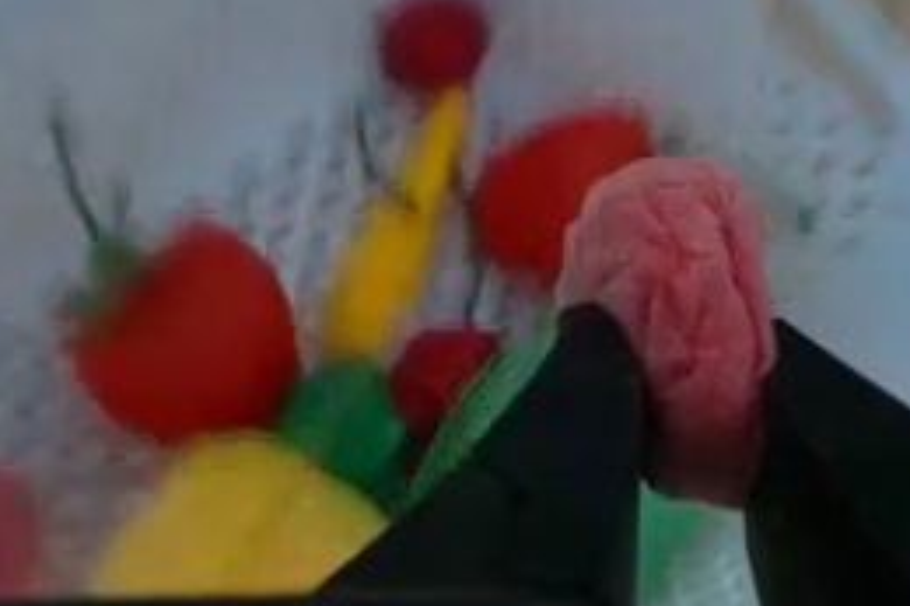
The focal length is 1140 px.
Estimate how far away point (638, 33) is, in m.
0.329
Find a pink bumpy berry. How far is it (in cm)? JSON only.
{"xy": [666, 271], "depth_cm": 9.7}
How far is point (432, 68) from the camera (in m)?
0.291
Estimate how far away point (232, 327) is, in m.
0.222
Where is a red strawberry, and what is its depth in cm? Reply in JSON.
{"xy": [183, 331], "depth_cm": 22.0}
